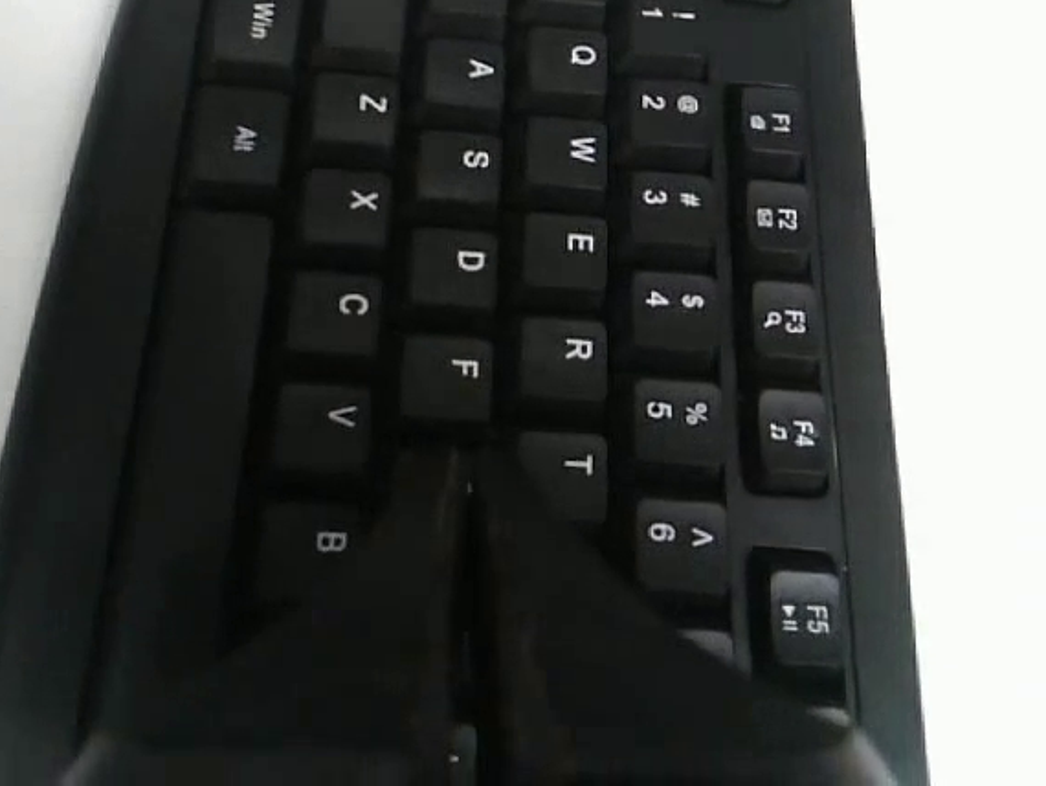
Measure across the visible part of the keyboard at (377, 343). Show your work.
True size: about 14.3 cm
Edge pixels: (30, 345), (881, 342)
Apparent size = sqrt((881 - 30)^2 + (345 - 342)^2) = 851 px
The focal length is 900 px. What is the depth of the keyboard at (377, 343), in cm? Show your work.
Depth = focal length * true size / apparent size = 900 * 14.3 / 851 = 15.1 cm
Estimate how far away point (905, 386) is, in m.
0.17
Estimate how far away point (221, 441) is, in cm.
14.0
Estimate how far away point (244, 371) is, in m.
0.14
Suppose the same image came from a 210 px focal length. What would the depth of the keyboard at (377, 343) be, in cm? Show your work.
Depth = focal length * true size / apparent size = 210 * 14.3 / 851 = 3.5 cm
